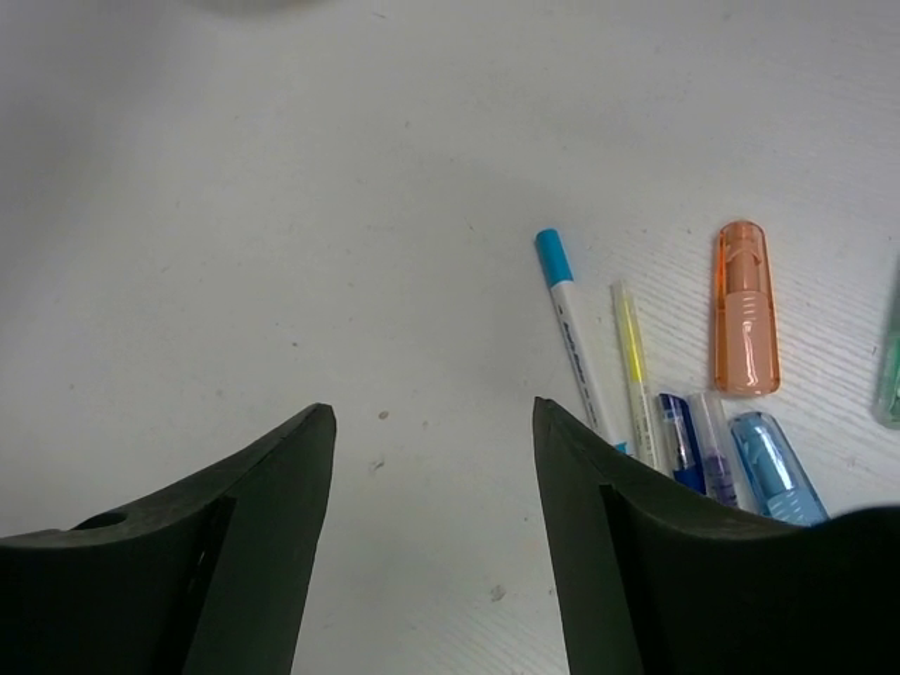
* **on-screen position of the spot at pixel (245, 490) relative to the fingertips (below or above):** below
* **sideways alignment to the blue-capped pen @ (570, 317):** right 6.6 cm
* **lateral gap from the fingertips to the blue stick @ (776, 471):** right 15.0 cm
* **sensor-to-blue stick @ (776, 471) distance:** 24.5 cm
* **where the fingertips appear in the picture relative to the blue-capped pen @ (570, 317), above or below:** below
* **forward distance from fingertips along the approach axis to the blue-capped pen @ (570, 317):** 11.0 cm
